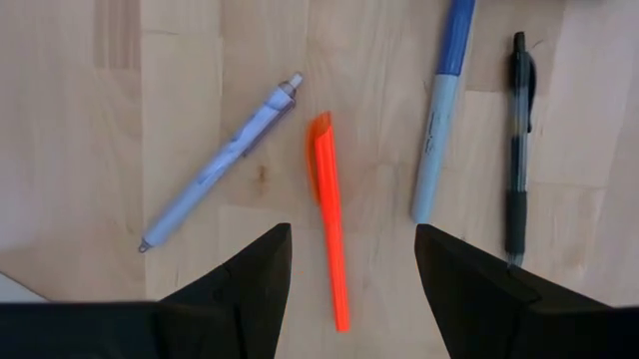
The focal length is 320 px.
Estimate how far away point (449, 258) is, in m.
0.081
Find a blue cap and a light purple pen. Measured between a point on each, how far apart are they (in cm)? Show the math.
Blue cap: at (456, 40), depth ≈ 17.6 cm
Light purple pen: at (221, 165), depth ≈ 18.8 cm
Offset in the image plane ≈ 14.9 cm
Depth offset = 18.8 - 17.6 = 1.2 cm
Total distance = sqrt(offset in the image plane^2 + depth offset^2) = sqrt(14.9^2 + 1.2^2) = 14.9 cm
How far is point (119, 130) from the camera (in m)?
0.194
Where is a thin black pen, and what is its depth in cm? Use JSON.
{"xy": [516, 141], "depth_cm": 18.9}
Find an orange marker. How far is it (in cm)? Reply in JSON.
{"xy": [328, 229], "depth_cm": 19.9}
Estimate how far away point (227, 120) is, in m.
0.192
